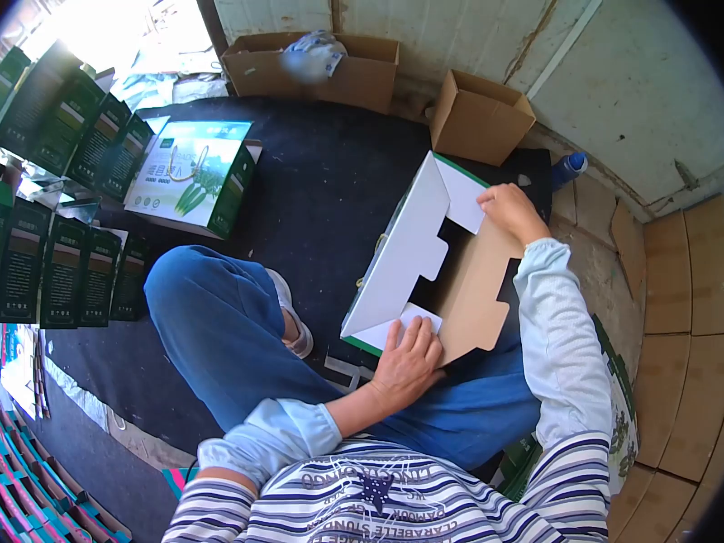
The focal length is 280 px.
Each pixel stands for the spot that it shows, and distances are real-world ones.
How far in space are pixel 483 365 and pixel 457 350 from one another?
0.108 metres

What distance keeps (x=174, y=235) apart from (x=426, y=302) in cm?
74.9

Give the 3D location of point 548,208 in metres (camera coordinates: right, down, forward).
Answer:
(0.623, -0.215, 0.763)

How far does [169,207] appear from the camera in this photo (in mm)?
599

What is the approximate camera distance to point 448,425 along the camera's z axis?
14.34 inches

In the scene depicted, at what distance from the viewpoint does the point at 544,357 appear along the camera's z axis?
0.259 m

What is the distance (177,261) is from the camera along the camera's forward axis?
0.266 m

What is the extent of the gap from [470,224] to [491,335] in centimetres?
20.5

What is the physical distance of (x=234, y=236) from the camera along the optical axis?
2.405 feet

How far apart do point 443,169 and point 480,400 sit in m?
0.377

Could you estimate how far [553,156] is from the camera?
72.1 cm

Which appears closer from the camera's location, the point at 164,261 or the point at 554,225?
the point at 164,261

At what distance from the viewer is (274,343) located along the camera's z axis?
13.48 inches

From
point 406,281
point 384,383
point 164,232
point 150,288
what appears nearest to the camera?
point 150,288

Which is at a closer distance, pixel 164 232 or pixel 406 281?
pixel 406 281

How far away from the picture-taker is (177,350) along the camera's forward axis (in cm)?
26.5

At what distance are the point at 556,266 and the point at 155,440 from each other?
1096 mm

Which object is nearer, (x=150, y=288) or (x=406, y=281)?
(x=150, y=288)

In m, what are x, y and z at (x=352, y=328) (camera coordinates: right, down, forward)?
(-0.014, 0.083, 0.401)

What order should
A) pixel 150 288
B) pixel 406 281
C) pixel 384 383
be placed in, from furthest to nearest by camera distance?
1. pixel 406 281
2. pixel 384 383
3. pixel 150 288

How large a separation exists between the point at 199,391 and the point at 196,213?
480mm

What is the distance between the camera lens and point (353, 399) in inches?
13.15

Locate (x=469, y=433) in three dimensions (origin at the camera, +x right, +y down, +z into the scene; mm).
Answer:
(168, 242, 348)
